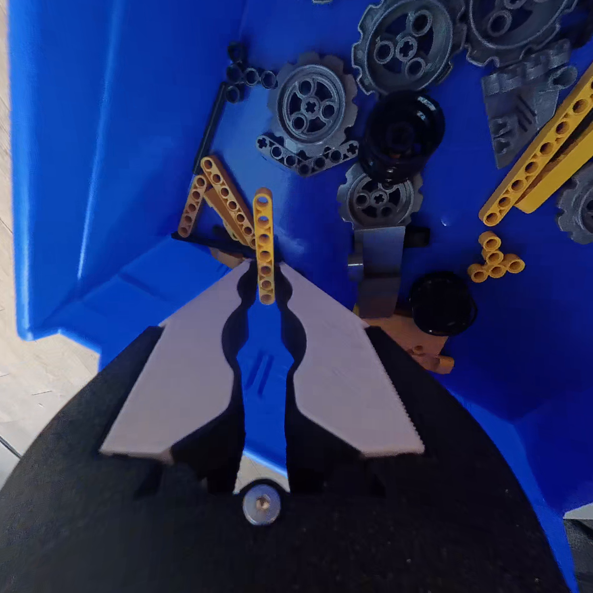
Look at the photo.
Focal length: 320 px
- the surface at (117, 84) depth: 9.7 cm
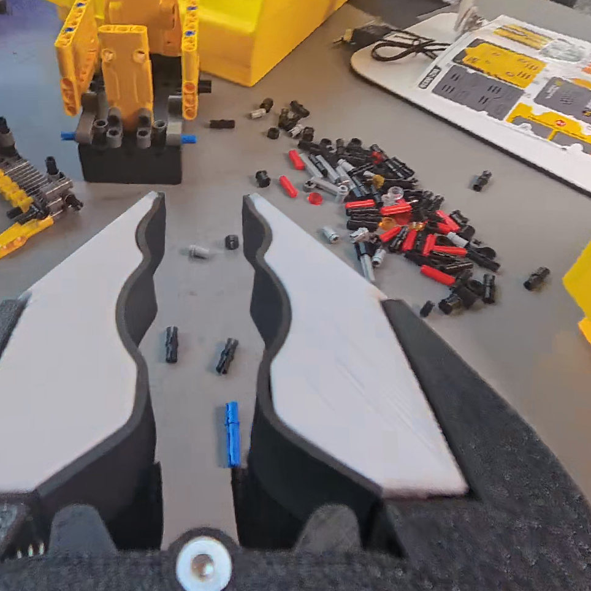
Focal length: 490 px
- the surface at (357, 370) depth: 8.4 cm
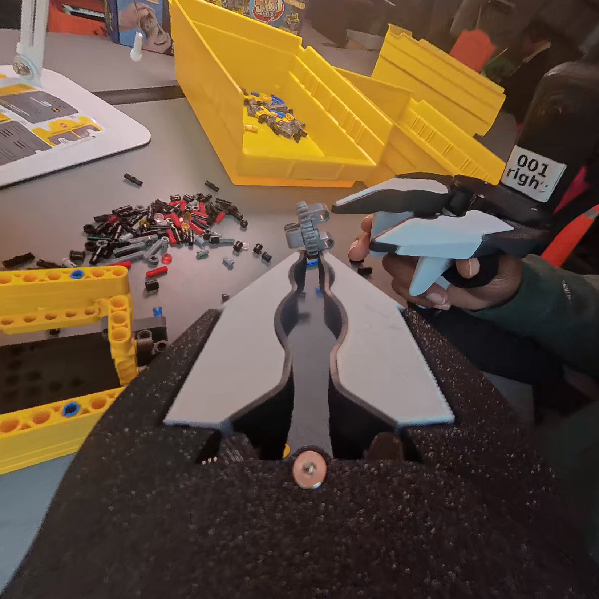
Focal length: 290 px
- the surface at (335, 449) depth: 20.6 cm
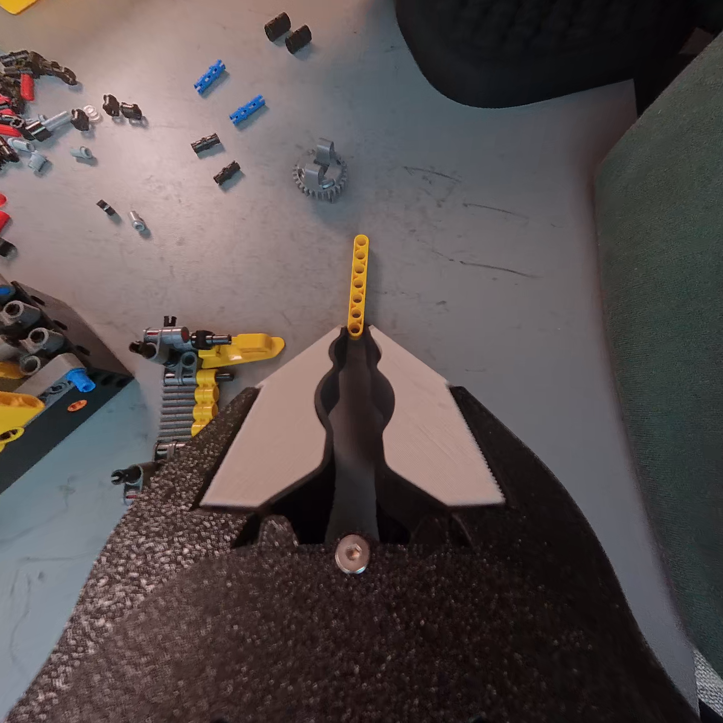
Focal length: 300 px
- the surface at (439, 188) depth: 17.6 cm
